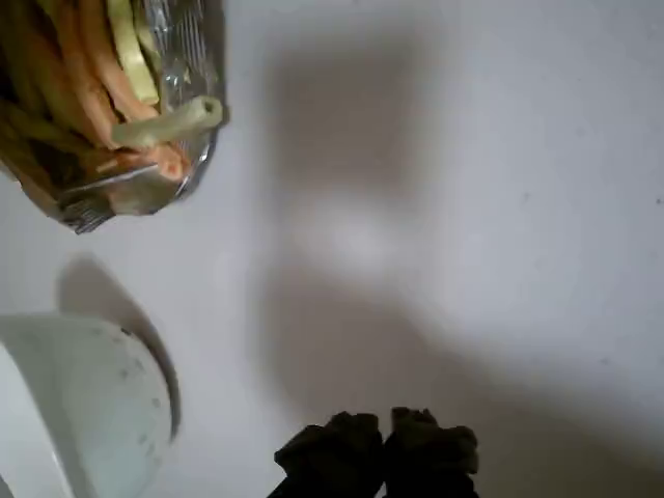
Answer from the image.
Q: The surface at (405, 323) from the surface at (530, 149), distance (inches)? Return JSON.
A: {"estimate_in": 2.3}
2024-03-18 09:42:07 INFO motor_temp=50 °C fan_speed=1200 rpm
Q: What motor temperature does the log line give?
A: 50 °C
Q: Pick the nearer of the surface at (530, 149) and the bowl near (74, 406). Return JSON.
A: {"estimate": "surface at (530, 149)"}
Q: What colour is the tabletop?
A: The tabletop is a pale greyish white.
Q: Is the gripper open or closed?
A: The gripper looks closed, with its two dark fingertips almost touching.
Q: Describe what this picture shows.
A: A clear plastic packet of orange and pale yellow-green stick-shaped snacks and a white bowl with small markings sit on a pale surface, with dark gripper fingertips at the bottom edge.
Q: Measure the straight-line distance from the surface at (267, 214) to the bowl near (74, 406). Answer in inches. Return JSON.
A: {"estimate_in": 3.5}
